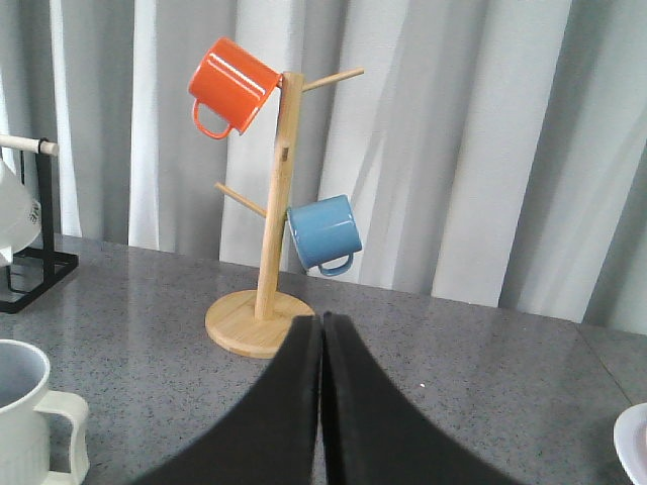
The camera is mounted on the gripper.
the depth at the cup at [25, 425]?
about 30.6 cm
What distance is there between the cup at [25, 425] and the surface at [319, 194]?
about 45.9 cm
As seen in the photo, which lies farther from the camera: the surface at [396, 389] or the surface at [319, 194]?
the surface at [319, 194]
Kindly provide the distance between the surface at [90, 121] and the surface at [145, 323].
about 30.7 cm
Which is the far one, the surface at [145, 323] or the surface at [475, 264]?
the surface at [475, 264]
